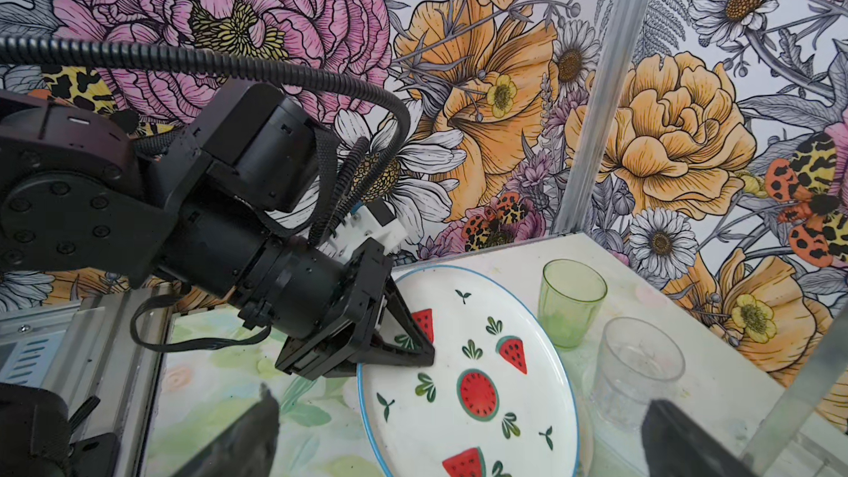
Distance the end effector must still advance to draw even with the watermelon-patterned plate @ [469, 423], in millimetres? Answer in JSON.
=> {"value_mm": 133}
